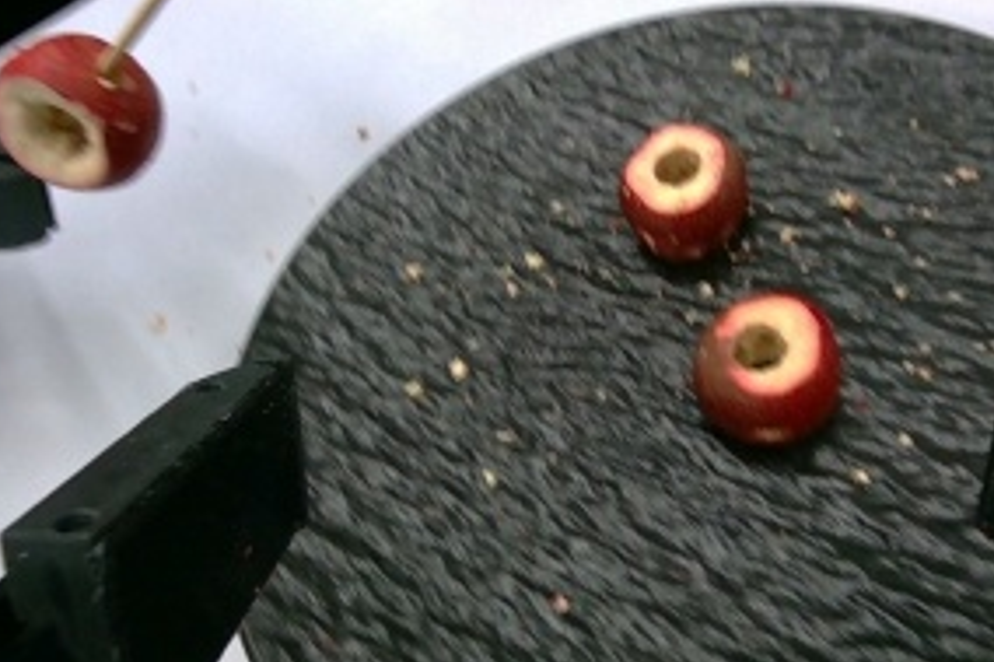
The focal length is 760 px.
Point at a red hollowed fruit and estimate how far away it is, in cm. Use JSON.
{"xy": [75, 117], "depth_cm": 15.6}
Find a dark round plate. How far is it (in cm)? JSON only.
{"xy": [575, 579], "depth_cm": 14.6}
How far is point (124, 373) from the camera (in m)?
0.23
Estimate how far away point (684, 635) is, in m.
0.13
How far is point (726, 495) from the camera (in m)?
0.15
